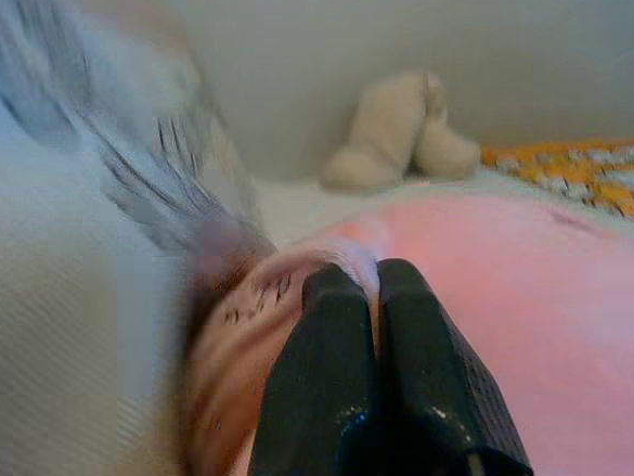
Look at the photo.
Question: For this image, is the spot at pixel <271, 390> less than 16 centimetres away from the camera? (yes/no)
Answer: Yes

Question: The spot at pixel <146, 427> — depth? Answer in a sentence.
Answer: The distance from the camera to the spot at pixel <146, 427> is 11.0 centimetres.

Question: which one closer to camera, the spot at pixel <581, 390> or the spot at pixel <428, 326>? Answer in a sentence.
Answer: Of the spot at pixel <428, 326> and the spot at pixel <581, 390>, the one nearer the lens is the spot at pixel <428, 326>.

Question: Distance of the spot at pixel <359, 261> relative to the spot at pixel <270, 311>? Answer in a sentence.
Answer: Taking depth into account, the spot at pixel <270, 311> and the spot at pixel <359, 261> are 3.3 centimetres apart.

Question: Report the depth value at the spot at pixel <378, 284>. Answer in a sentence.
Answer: Measured from the camera, the spot at pixel <378, 284> is 8.6 centimetres away.

